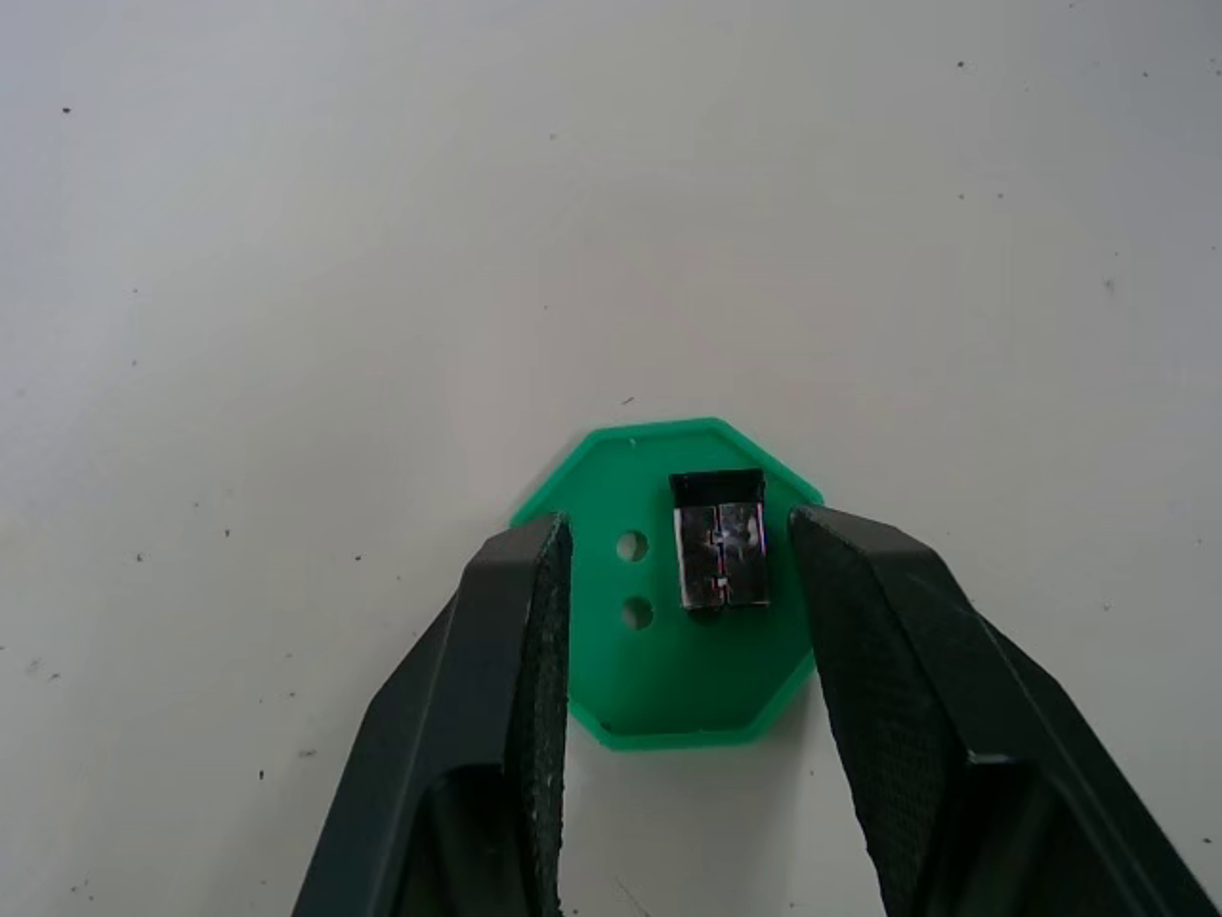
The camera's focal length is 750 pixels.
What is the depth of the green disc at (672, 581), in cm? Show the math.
Actual size: about 4.7 cm
Edge pixels: (658, 424), (688, 747)
Apparent size = sqrt((688 - 658)^2 + (747 - 424)^2) = 324 px
Depth = focal length * actual size / apparent size = 750 * 4.7 / 324 = 10.9 cm
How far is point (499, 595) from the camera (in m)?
0.072
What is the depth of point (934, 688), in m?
0.062
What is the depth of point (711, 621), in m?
0.106
